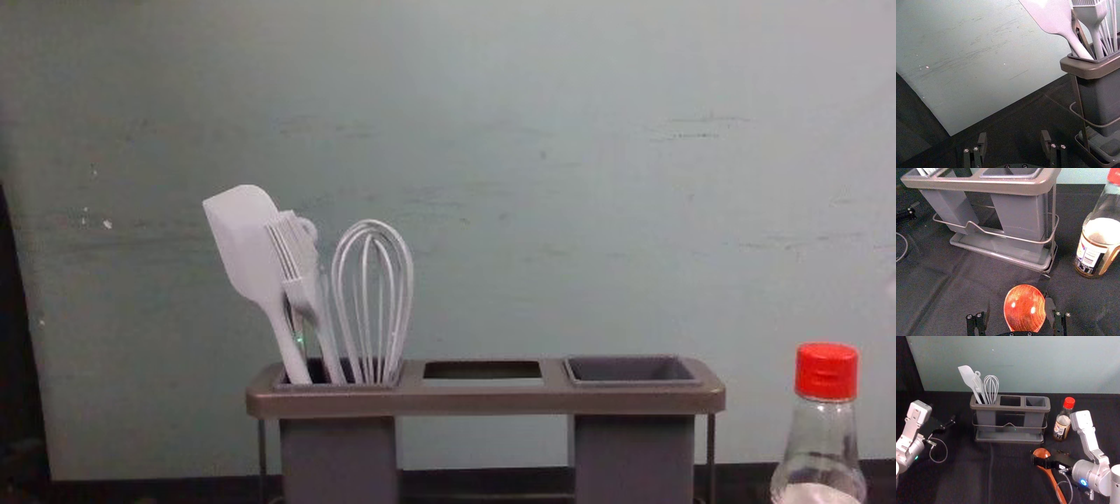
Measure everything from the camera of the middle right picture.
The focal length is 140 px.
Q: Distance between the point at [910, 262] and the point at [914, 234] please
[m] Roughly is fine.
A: About 0.11 m.
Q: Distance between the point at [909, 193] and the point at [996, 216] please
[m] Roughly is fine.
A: About 0.52 m.
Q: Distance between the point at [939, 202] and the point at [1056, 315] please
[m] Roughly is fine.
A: About 0.24 m.
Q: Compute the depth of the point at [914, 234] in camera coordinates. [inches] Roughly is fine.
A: About 16 in.
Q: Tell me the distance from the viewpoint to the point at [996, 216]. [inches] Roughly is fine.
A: About 15 in.
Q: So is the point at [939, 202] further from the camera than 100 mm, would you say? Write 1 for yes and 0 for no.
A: 1
